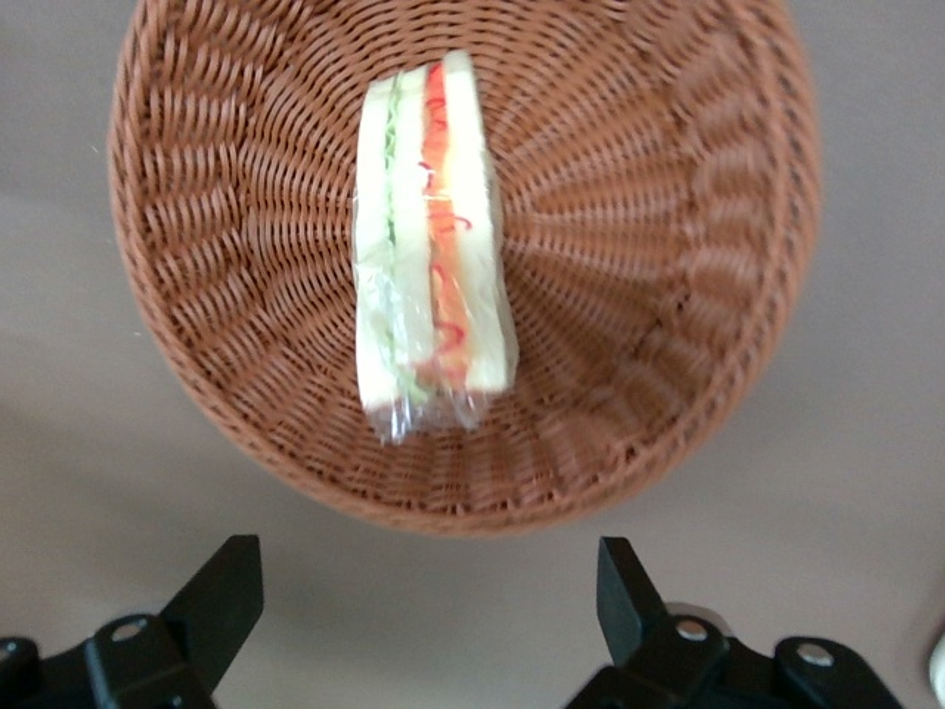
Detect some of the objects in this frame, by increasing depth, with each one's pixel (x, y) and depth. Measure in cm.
- wrapped sandwich: [436, 341]; 18.6 cm
- brown wicker basket: [657, 161]; 26.0 cm

